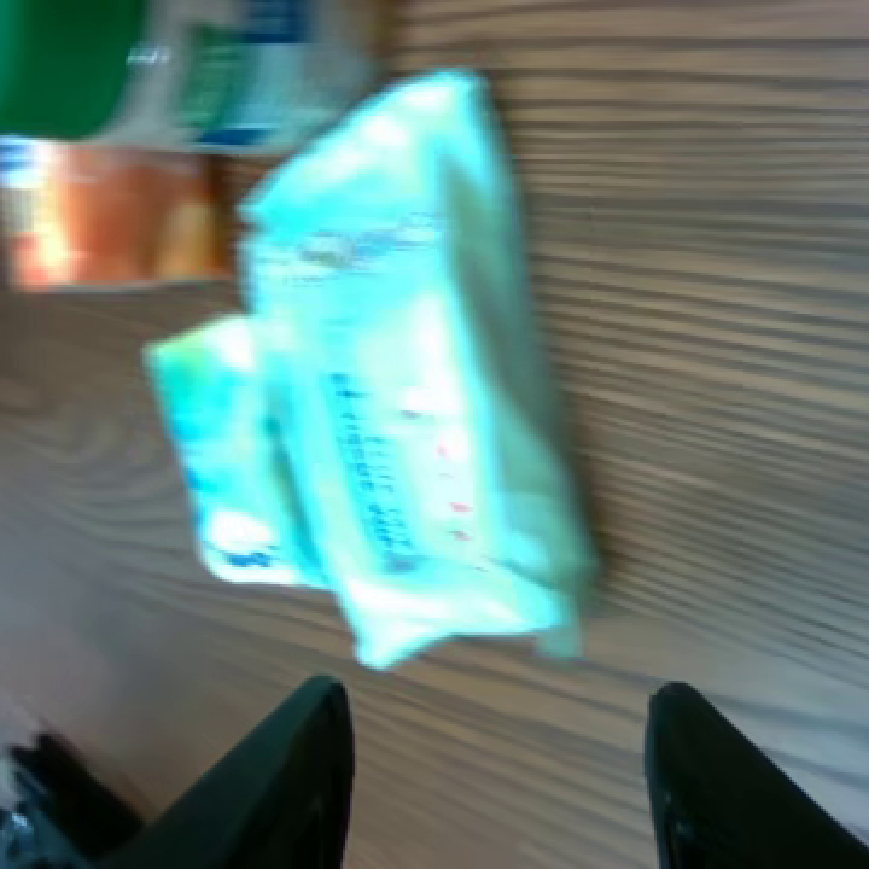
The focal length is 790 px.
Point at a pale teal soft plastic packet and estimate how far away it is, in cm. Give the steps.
Position in the image: (416, 363)
Opposite edges: (354, 115), (467, 634)
Size in pixels = sqrt((467 - 354)^2 + (634 - 115)^2) = 531 px
Real size ≈ 12.0 cm
Depth = focal length * real size / size in pixels = 790 * 12.0 / 531 = 17.9 cm
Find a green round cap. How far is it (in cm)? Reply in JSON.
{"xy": [6, 61], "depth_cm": 12.8}
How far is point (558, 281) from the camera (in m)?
0.170
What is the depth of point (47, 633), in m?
0.394
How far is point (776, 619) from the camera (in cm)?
15.6
